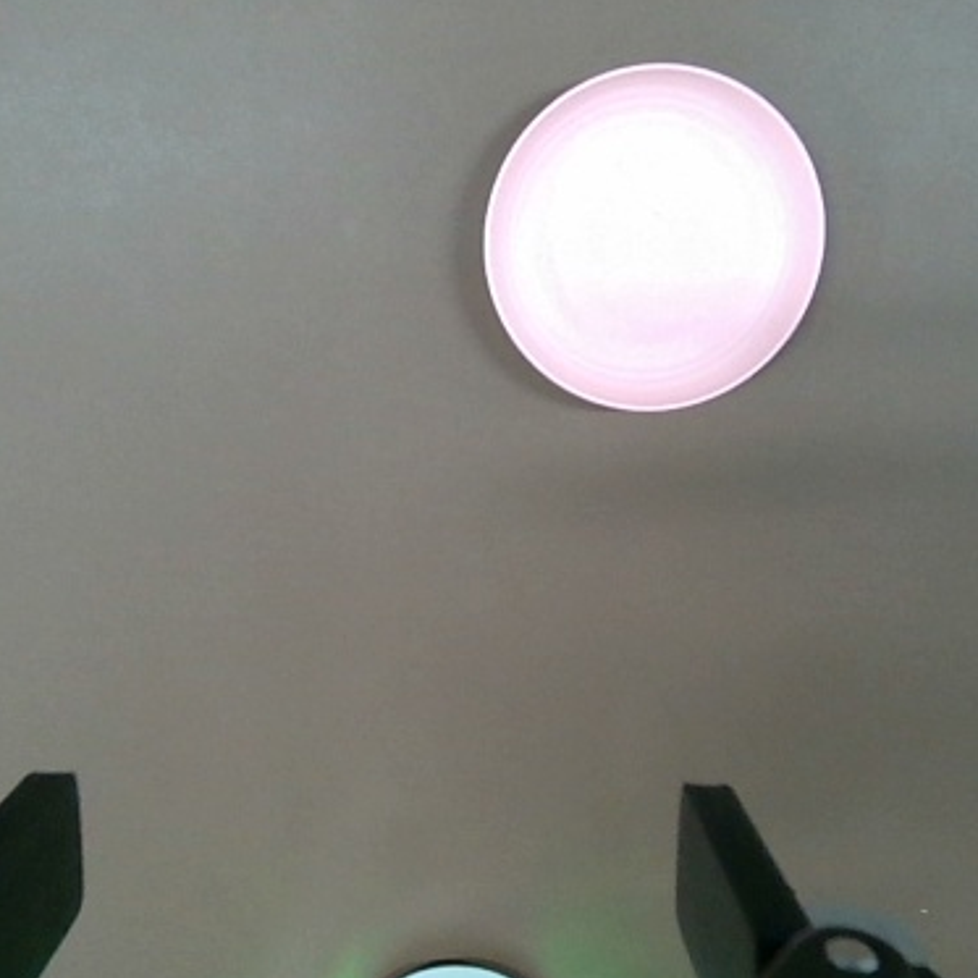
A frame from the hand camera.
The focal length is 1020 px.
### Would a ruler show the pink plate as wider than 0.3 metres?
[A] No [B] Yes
A

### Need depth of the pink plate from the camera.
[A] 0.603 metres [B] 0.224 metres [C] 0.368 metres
A

